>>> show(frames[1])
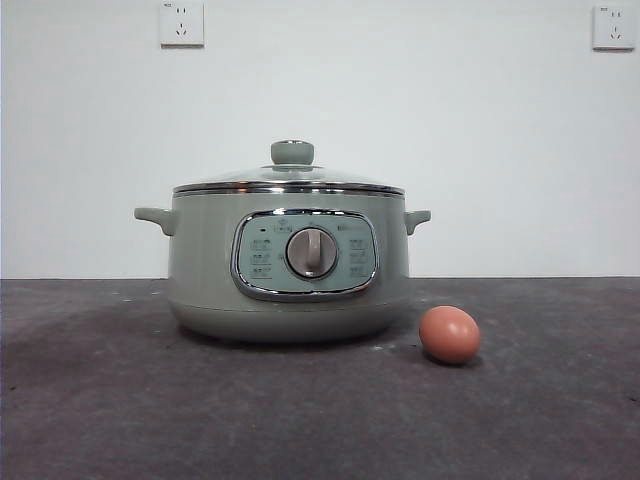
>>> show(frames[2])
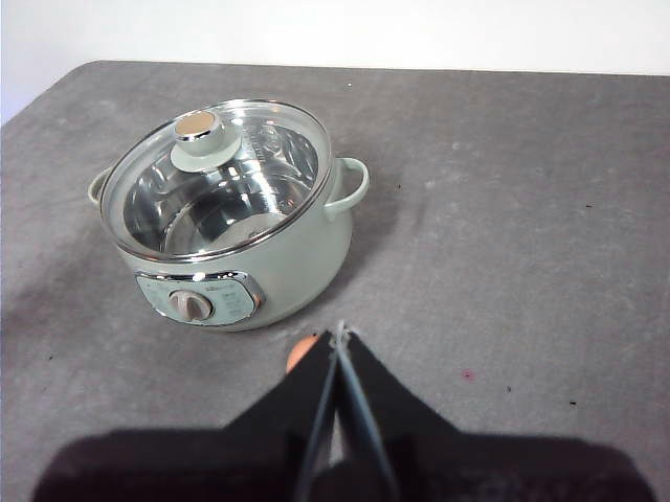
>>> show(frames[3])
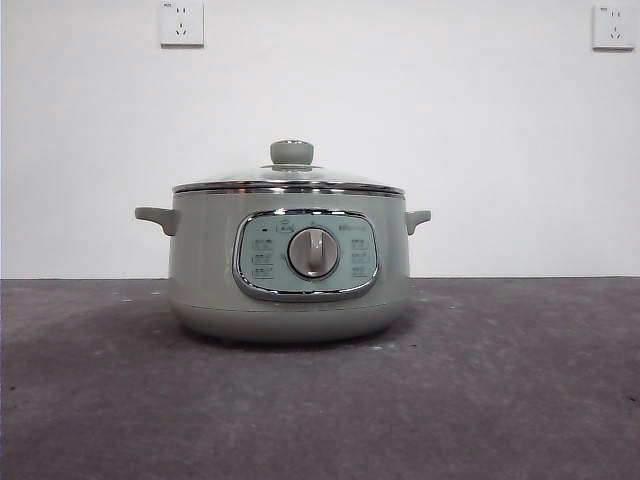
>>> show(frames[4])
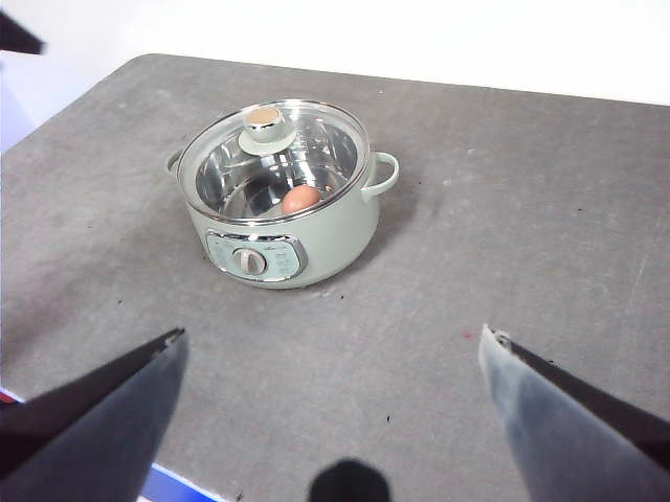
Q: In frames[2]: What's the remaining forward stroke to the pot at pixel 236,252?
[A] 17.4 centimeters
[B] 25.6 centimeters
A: B
